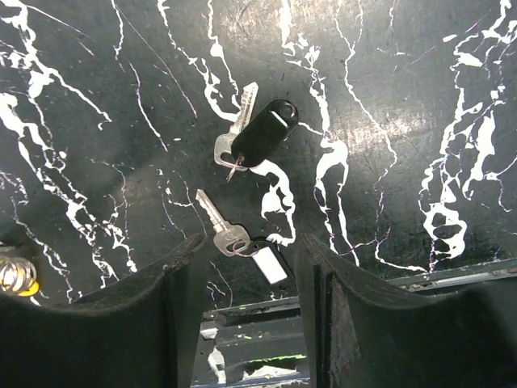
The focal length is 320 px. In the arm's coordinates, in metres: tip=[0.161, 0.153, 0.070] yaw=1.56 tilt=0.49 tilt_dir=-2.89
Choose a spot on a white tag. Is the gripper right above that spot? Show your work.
White tag: at (270, 265)
Where the gripper would land: (256, 185)
Offset right in the picture ≈ 0.011 m
Offset up in the picture ≈ -0.059 m
Picture right, in the arm's axes = (cos(yaw), sin(yaw)) = (cos(1.56), sin(1.56)) = (0.011, 1.000)
Picture up, in the arm's axes = (-sin(yaw), cos(yaw)) = (-1.000, 0.011)
Move = offset right × picture right + offset up × picture up = 0.011 × (0.011, 1.000) + (-0.059) × (-1.000, 0.011) = (0.059, 0.010) m
Goal = tip + move = (0.161, 0.153) + (0.059, 0.010) = (0.220, 0.163) m
Distance to move = √(0.059² + 0.010²) = 0.060 m
Lined up (within 0.02 m)? 0.060 ≥ 0.02, so no
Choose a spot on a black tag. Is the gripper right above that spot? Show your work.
Black tag: at (266, 132)
Where the gripper would land: (256, 185)
Offset right in the picture ≈ 0.006 m
Offset up in the picture ≈ 0.035 m
Picture right, in the arm's axes = (cos(yaw), sin(yaw)) = (cos(1.56), sin(1.56)) = (0.011, 1.000)
Picture up, in the arm's axes = (-sin(yaw), cos(yaw)) = (-1.000, 0.011)
Move = offset right × picture right + offset up × picture up = 0.006 × (0.011, 1.000) + 0.035 × (-1.000, 0.011) = (-0.035, 0.006) m
Goal = tip + move = (0.161, 0.153) + (-0.035, 0.006) = (0.126, 0.159) m
Distance to move = √((-0.035)² + 0.006²) = 0.036 m
Lined up (within 0.02 m)? 0.036 ≥ 0.02, so no
